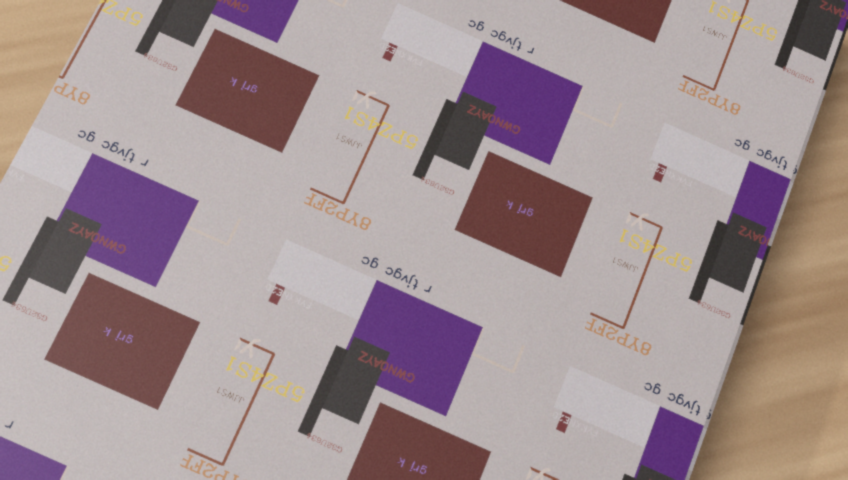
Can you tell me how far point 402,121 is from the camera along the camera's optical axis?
1.713ft

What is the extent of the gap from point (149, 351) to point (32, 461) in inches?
1.33

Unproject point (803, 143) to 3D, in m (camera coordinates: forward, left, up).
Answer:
(0.543, -0.087, 0.022)

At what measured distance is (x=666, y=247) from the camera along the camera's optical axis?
52.2cm

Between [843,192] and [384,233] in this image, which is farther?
[843,192]

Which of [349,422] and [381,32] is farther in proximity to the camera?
[381,32]

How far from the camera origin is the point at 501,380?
1.641 feet

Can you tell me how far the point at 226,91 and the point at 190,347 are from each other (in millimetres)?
61

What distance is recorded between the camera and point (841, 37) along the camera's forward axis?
557 millimetres

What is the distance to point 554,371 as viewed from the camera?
50.4cm

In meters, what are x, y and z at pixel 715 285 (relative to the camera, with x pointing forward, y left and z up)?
(0.521, -0.064, -0.010)

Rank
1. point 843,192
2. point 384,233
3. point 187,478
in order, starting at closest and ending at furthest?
point 187,478 → point 384,233 → point 843,192

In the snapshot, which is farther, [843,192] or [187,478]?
[843,192]

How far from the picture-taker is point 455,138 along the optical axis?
1.716 feet

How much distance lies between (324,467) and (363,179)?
67 millimetres

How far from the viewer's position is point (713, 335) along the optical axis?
1.690 feet

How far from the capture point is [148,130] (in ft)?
1.668

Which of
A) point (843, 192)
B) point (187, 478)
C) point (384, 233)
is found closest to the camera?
point (187, 478)

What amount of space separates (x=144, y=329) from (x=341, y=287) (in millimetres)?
43

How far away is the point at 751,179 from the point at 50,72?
159 millimetres

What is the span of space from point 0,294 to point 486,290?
0.103m

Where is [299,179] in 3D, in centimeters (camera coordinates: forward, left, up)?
(51.1, 2.7, 1.3)

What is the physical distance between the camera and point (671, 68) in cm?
54.3
